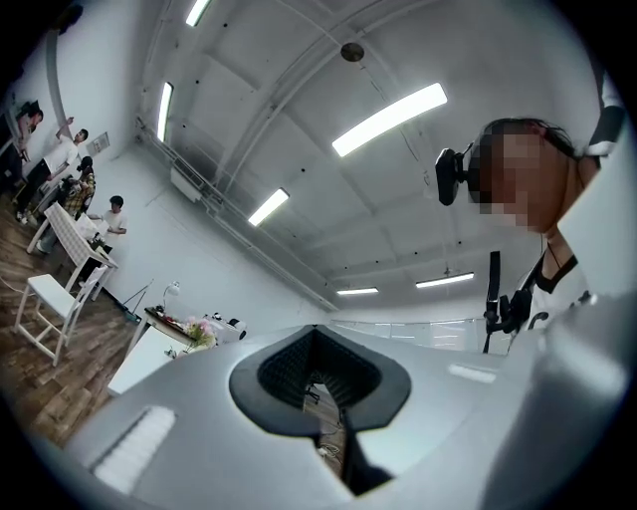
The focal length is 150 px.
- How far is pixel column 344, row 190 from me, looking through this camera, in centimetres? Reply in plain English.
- In camera coordinates, pixel column 344, row 190 has a depth of 258.3 centimetres.
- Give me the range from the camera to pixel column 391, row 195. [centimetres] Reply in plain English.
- The distance between the lens and pixel column 391, row 195 is 237.8 centimetres.
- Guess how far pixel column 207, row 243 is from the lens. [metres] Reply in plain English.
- Pixel column 207, row 243 has a depth from the camera of 3.002 metres.
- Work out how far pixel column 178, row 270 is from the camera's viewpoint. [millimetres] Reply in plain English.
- The range from the camera to pixel column 178, row 270 is 2440 millimetres.
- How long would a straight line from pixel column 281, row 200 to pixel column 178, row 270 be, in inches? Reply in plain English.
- The estimated distance from pixel column 178, row 270 to pixel column 281, row 200 is 102.4 inches.
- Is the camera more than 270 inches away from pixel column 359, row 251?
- No
